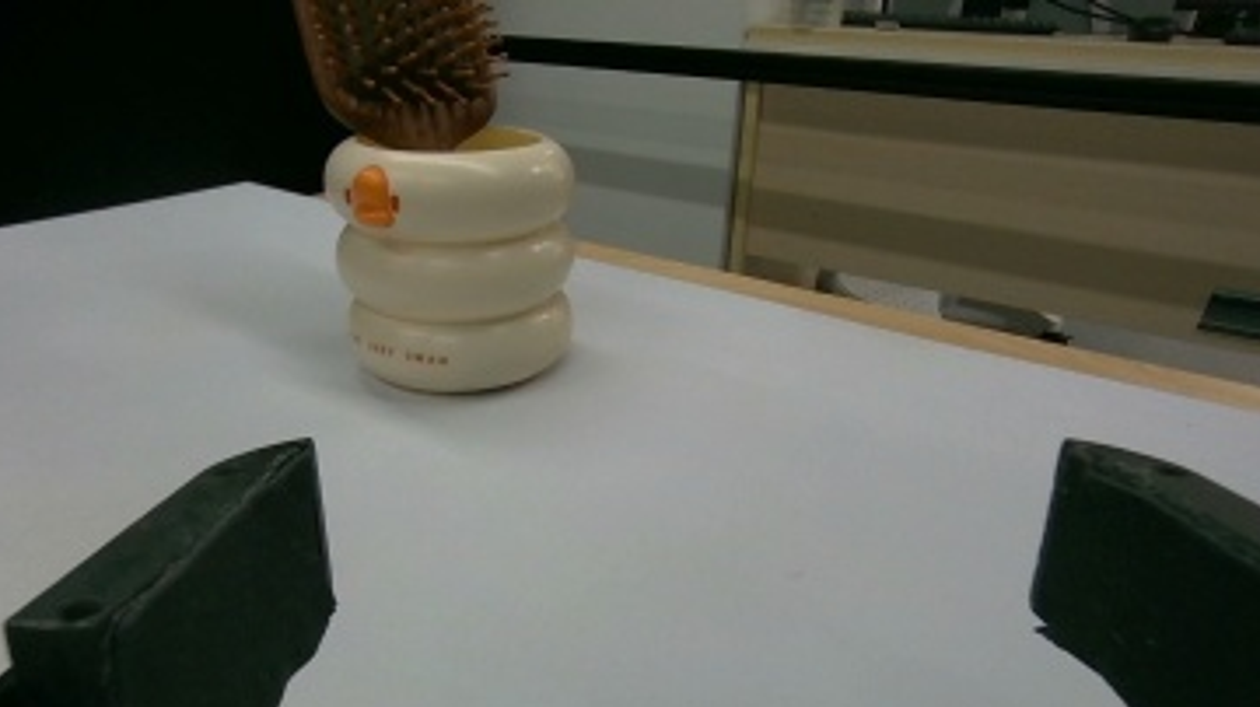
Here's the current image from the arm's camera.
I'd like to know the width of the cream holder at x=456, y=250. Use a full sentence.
Side to side, the width of the cream holder at x=456, y=250 is about 3.9 in.
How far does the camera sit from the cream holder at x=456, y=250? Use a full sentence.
The camera depth at the cream holder at x=456, y=250 is 11.8 in.
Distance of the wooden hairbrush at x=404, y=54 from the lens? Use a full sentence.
From where the picture was taken, the wooden hairbrush at x=404, y=54 is about 12.1 in away.
